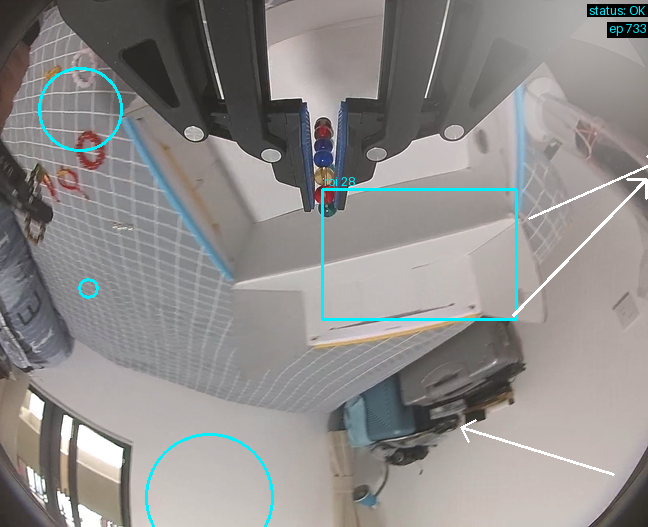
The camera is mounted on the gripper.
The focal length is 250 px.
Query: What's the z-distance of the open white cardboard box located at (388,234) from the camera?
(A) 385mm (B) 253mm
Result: B
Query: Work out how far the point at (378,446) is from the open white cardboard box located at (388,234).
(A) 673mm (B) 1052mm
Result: B
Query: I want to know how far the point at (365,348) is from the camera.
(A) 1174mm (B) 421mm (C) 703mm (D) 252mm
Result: C
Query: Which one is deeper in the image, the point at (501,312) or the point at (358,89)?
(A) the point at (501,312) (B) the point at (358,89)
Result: A
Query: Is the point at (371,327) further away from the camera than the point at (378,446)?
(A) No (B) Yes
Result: A
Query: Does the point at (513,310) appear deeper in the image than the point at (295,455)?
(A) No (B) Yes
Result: A
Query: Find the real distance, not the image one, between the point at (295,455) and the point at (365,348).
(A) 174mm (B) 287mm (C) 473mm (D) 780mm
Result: D
